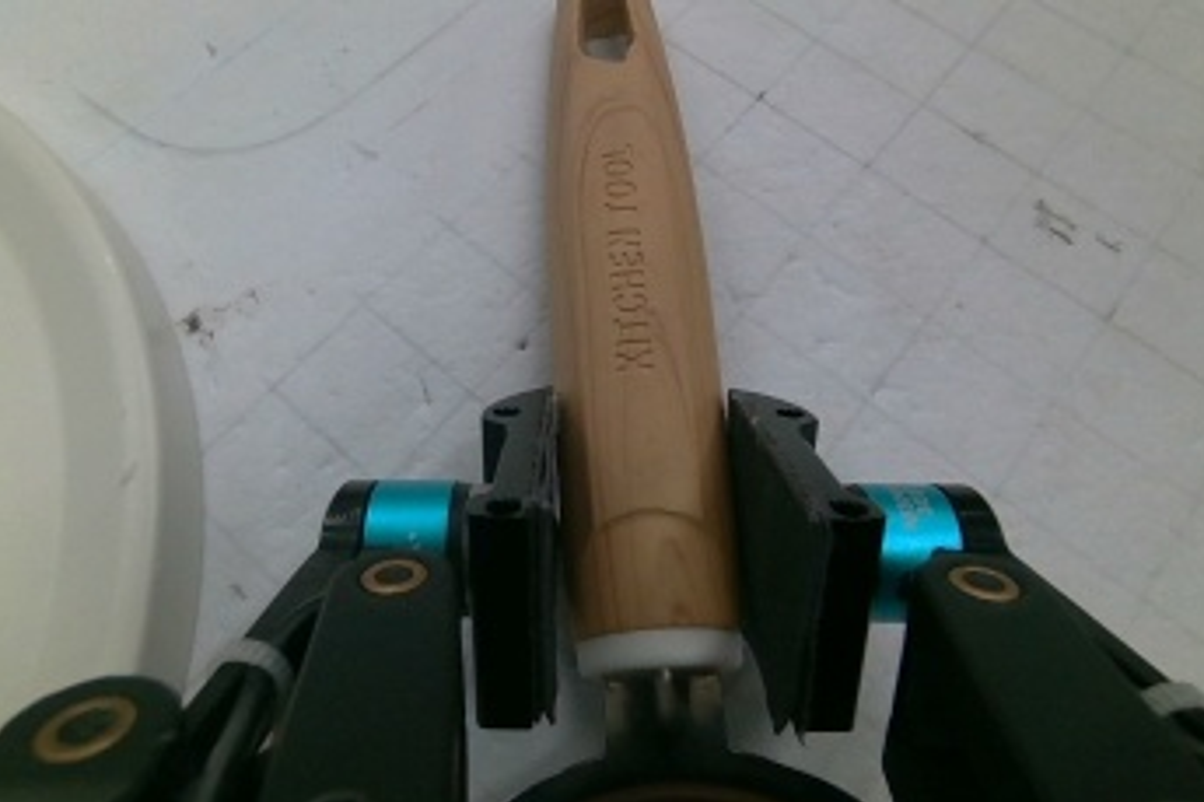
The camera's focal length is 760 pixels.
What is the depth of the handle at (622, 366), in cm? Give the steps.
Actual span ≈ 2.1 cm
Opposite edges: (553, 372), (720, 358)
Span in pixels = √((720 - 553)² + (372 - 358)²) = 168 px
Depth = focal length · actual span / span in pixels = 760 · 2.1 / 168 = 9.5 cm
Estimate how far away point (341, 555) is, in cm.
7.6
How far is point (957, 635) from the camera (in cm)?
6.2
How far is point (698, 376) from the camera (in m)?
0.09
